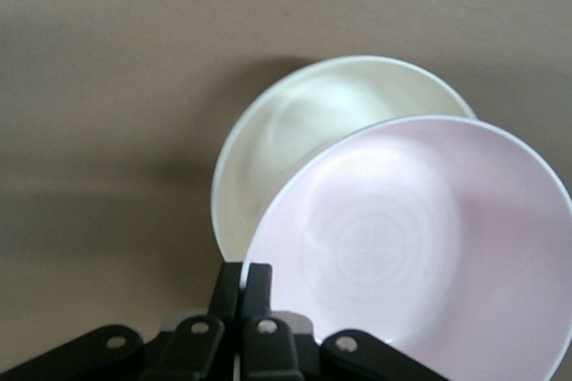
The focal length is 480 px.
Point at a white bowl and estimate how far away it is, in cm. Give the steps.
Position in the image: (334, 98)
Opposite edges: (211, 200), (422, 69)
Size in pixels = √((422 - 211)² + (200 - 69)²) = 248 px
Real size ≈ 10.9 cm
Distance = focal length × real size / size in pixels = 480 × 10.9 / 248 = 21.1 cm
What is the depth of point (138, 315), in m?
0.238
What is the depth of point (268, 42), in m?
0.217
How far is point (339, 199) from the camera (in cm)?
19.0
